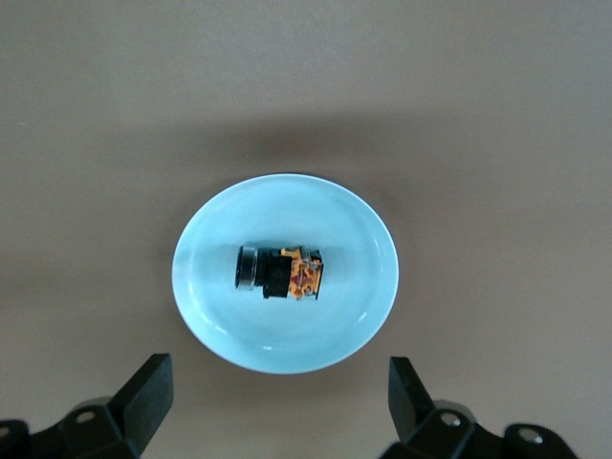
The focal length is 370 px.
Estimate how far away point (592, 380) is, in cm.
38.9
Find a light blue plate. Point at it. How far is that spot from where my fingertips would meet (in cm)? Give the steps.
Where the fingertips would meet: pixel (284, 365), depth ≈ 16.4 cm
Light blue plate: pixel (274, 335), depth ≈ 34.3 cm
Forward = object depth - fingertip depth = 34.3 - 16.4 = 17.9 cm
Right of the fingertips ≈ -2.0 cm
Down from the fingertips ≈ 3.7 cm
Distance = √(forward² + right² + down²) = √(17.9² + (-2.0)² + 3.7²) = 18.4 cm
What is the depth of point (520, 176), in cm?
30.3
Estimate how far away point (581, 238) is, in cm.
32.7
